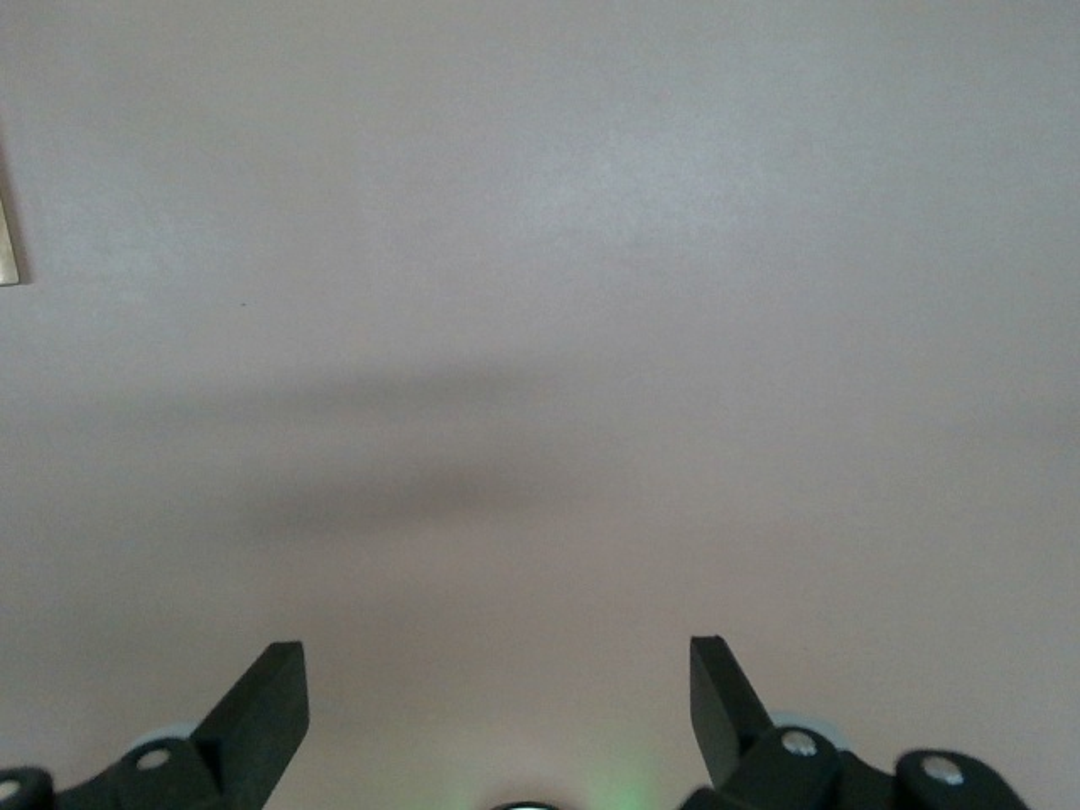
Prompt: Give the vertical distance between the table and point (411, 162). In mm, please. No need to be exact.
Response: 0 millimeters

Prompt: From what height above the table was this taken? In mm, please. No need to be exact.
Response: 558 millimeters

